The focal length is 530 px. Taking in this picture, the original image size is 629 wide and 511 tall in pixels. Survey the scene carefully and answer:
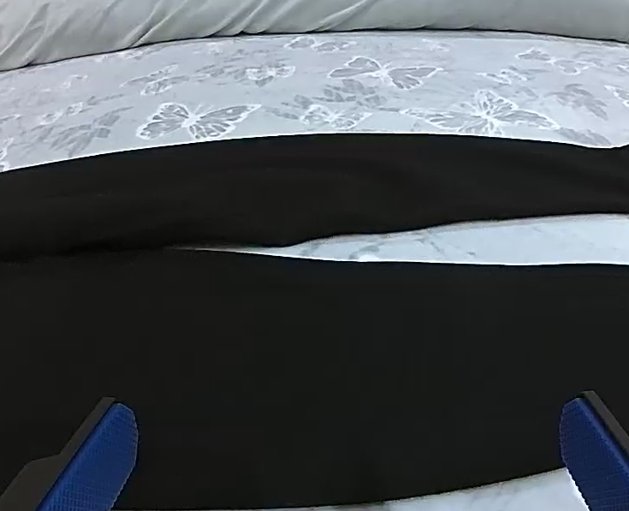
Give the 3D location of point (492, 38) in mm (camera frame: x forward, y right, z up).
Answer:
(858, 314, 389)

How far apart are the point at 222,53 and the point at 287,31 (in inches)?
6.03

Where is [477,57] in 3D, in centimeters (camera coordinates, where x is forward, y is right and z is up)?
(75.7, 25.0, 30.7)

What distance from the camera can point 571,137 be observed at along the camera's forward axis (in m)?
0.52

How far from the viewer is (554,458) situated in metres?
0.22

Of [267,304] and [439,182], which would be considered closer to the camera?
[267,304]

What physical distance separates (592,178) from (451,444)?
11.87 inches

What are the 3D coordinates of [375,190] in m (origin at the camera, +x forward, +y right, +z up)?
(0.410, 0.047, 0.051)

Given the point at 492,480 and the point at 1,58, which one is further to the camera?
the point at 1,58

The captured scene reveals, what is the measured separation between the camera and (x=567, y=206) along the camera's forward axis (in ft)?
1.29

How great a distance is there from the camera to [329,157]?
443 millimetres

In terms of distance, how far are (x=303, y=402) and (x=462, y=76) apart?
0.56 metres

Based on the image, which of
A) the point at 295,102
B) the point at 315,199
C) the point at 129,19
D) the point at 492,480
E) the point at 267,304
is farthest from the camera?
the point at 129,19

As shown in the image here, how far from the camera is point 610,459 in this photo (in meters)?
0.09

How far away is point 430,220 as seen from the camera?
1.277 feet

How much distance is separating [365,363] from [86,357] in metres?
0.16

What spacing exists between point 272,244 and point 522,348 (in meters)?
0.18

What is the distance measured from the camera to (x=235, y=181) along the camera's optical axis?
40.5cm

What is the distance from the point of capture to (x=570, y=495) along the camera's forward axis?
0.689 ft

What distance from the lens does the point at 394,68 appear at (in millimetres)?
709

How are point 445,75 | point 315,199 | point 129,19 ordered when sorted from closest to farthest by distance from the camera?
point 315,199, point 445,75, point 129,19
